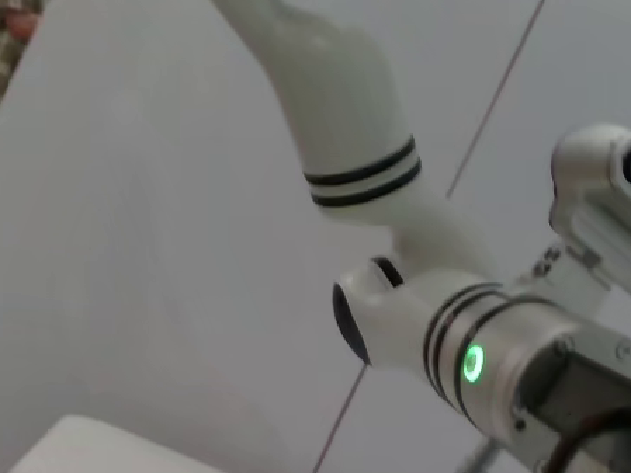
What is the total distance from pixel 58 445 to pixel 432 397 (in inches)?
12.26

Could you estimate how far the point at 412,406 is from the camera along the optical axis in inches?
29.66

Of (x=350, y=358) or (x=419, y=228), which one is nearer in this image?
(x=419, y=228)

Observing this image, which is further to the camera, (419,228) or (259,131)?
(259,131)

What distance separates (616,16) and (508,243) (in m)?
0.220

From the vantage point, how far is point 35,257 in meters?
0.746

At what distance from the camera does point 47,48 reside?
2.424 feet

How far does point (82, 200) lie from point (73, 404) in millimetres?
176

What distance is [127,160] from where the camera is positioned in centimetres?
74.2

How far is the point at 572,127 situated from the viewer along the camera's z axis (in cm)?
73.7

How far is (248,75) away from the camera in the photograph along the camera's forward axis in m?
0.738

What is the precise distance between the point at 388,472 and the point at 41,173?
39.6 cm

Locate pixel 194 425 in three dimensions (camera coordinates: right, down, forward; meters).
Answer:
(-0.104, 0.165, 0.752)

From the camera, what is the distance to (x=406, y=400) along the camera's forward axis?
0.753 m

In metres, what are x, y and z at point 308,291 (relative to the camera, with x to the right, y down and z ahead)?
(-0.006, 0.048, 0.747)

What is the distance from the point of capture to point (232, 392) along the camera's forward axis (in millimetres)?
750

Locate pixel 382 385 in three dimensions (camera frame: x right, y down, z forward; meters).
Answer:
(0.060, 0.132, 0.752)

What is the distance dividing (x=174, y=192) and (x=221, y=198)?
0.129 ft

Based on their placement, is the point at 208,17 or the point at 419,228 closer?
the point at 419,228

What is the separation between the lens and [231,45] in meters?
0.737

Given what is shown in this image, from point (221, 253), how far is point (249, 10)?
15.93 inches
